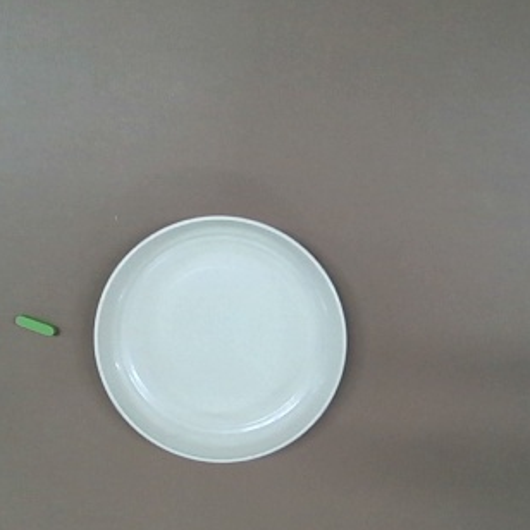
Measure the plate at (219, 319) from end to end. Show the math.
Physical size ≈ 19.7 cm
Opposite edges: (95, 339), (345, 339)
Size in the image = 345 - 95 = 250 px
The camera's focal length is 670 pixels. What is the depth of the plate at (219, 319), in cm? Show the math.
Depth = focal length * physical size / size in the image = 670 * 19.7 / 250 = 52.8 cm
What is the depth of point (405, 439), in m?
0.559
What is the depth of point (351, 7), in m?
0.500
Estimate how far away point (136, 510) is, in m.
0.579
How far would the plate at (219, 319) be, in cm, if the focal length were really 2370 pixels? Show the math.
Depth = focal length * physical size / size in the image = 2370 * 19.7 / 250 = 186.8 cm
